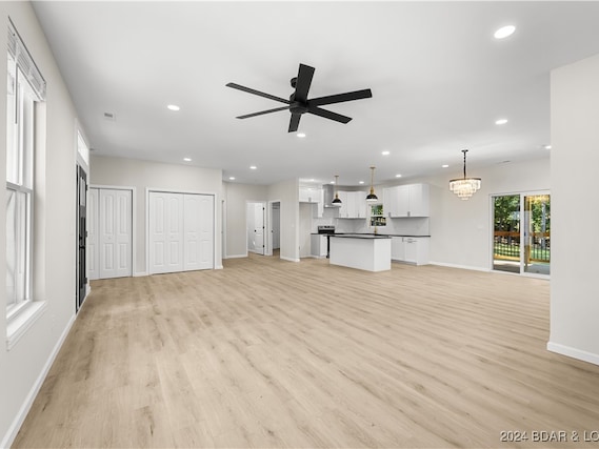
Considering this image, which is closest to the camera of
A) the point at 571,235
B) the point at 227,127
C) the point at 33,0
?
the point at 33,0

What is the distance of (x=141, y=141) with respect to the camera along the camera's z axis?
17.9 feet

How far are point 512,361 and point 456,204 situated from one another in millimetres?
6367

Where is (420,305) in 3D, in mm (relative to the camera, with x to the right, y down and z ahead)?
(1835, 1222, 4263)

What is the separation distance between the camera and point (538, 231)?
6470 mm

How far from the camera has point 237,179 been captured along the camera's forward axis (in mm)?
9680

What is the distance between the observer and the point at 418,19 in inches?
83.1

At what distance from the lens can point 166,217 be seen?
24.0 ft

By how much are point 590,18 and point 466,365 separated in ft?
9.40

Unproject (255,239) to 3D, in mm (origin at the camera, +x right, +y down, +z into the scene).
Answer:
(-1845, 621, 12338)

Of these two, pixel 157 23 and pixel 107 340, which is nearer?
pixel 157 23

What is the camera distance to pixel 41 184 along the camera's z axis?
2.51 m

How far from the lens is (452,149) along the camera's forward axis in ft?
18.8

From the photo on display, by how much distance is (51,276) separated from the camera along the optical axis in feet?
8.88

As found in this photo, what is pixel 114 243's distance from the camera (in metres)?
6.74

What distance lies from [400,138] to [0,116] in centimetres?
493

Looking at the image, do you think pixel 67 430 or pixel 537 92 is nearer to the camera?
pixel 67 430

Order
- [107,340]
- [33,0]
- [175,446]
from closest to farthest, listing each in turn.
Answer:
[175,446], [33,0], [107,340]

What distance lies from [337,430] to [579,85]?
355 cm

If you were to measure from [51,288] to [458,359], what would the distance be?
3738mm

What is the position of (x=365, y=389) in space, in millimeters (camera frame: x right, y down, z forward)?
(493, 1217, 2101)

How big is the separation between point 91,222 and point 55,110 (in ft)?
14.0

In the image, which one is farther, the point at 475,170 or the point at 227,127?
the point at 475,170
